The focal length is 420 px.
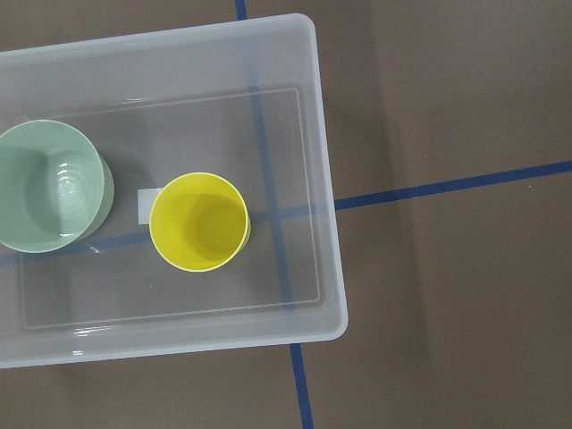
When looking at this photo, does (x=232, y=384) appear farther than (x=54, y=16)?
No

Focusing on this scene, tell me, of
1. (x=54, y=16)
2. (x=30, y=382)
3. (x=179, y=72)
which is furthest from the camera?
(x=54, y=16)

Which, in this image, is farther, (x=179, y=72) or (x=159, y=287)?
(x=159, y=287)

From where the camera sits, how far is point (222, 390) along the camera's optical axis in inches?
15.26

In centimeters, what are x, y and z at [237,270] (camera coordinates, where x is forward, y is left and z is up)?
(39.7, 4.7, -5.1)

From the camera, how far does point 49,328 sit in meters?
0.401

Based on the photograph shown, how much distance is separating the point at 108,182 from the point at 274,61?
0.615 ft

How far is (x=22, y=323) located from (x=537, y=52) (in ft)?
1.854

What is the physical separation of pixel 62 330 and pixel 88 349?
10.1cm

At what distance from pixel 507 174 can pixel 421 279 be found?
128 mm

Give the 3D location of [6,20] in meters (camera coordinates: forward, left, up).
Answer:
(0.434, 0.295, 0.208)

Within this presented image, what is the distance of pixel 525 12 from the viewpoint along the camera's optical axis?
40.6 cm

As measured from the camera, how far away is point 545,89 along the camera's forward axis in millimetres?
398

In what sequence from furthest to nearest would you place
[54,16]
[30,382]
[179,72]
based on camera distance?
[54,16]
[30,382]
[179,72]

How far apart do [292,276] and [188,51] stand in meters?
0.217

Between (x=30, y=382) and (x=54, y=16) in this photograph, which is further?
(x=54, y=16)

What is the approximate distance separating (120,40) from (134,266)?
8.01 inches

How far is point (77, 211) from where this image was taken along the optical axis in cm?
40.8

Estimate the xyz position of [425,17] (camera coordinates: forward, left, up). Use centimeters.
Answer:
(41.0, -13.8, 19.7)

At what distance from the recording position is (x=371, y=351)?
384mm

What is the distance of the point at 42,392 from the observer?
396mm

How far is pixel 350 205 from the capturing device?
0.398 meters

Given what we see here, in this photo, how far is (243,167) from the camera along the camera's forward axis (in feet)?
1.331
